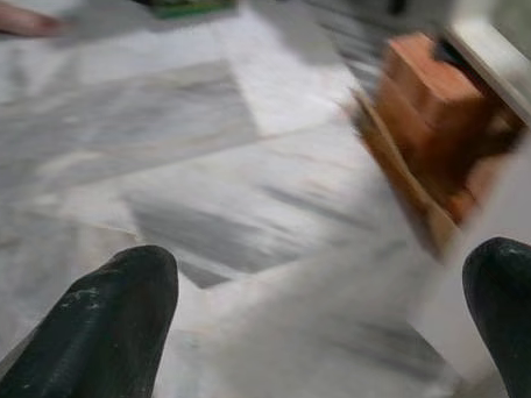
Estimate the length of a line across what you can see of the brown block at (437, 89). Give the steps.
True span ≈ 21.7 cm
Edge pixels: (388, 46), (472, 120)
Apparent span = √((472 - 388)² + (120 - 46)²) = 112 px
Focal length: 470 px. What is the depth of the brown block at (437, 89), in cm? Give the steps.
Distance from the camera = focal length × true span / apparent span = 470 × 21.7 / 112 = 91.1 cm
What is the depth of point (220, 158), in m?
0.978
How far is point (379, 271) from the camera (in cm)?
86.1
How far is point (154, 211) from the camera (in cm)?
90.0
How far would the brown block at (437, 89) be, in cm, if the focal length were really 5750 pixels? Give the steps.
Distance from the camera = focal length × true span / apparent span = 5750 × 21.7 / 112 = 1114.1 cm
